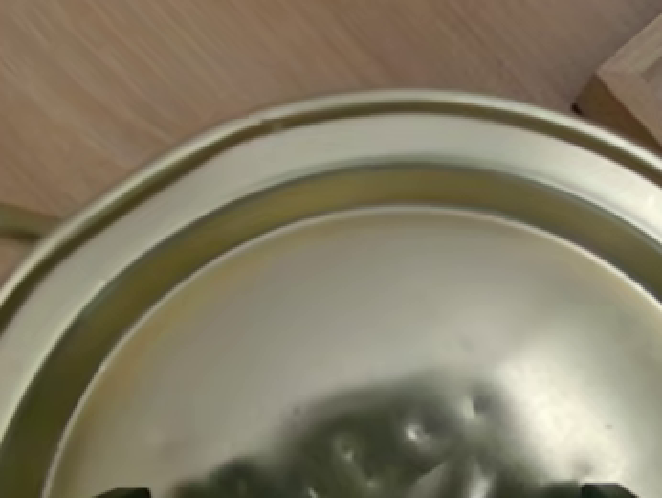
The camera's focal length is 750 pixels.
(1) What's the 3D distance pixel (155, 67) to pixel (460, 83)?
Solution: About 8.3 centimetres.
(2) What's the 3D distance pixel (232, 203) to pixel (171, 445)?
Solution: About 4.3 centimetres.
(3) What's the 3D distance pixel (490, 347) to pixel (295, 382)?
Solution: About 3.4 centimetres.
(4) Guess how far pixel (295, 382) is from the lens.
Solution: That's 12.7 centimetres.
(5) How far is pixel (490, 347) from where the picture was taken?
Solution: 12.4 centimetres or so.
